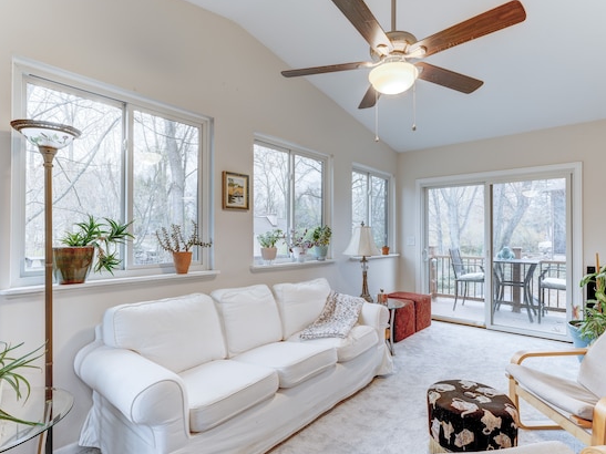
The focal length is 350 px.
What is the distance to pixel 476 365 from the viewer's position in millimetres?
3271

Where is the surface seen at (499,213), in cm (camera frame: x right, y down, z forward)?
(260, -18, 446)

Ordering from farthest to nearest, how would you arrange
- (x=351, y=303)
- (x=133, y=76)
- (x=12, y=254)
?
(x=351, y=303) > (x=133, y=76) > (x=12, y=254)

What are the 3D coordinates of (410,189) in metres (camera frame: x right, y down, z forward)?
(1.66, -0.57, 5.25)

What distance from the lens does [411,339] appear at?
4.12m

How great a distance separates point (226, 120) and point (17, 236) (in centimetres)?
171

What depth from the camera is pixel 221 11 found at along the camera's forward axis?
296 centimetres

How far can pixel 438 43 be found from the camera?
181 cm

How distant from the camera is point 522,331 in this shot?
427 cm

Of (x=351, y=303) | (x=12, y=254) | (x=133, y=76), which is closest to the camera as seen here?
(x=12, y=254)

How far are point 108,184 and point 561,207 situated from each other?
4705 millimetres

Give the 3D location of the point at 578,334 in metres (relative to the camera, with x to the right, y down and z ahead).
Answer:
(2.71, 1.06, 3.26)

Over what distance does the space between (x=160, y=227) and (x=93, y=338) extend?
34.6 inches

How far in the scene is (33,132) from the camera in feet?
5.84

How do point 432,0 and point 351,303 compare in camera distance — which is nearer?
point 432,0

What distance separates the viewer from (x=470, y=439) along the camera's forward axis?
1577 millimetres

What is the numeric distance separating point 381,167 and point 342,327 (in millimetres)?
2879

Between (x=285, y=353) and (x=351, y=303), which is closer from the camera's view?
(x=285, y=353)

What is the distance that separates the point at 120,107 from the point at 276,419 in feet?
7.75

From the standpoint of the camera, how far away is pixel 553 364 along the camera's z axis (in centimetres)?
329

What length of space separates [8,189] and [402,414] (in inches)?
112

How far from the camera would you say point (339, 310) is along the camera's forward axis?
3.09 meters

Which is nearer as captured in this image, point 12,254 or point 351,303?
point 12,254
